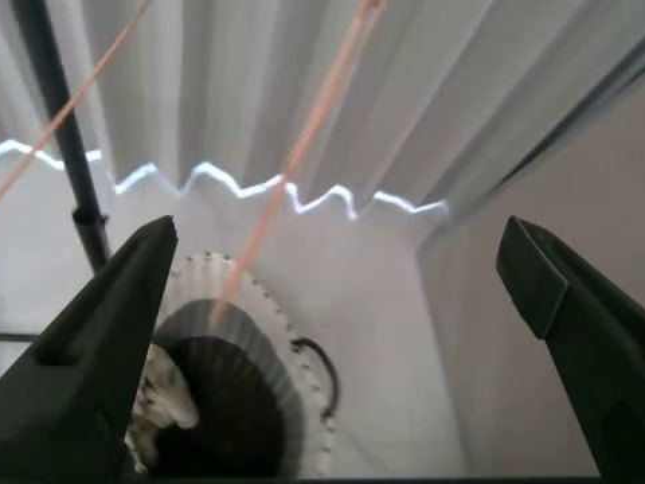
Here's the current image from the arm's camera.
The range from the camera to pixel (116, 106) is 108.3 cm.
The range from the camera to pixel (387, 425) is 119.7 cm.
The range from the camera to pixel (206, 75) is 103.8 cm.
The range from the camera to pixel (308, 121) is 118.4 cm.
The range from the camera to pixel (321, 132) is 119.7 cm.
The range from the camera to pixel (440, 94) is 112.3 cm.
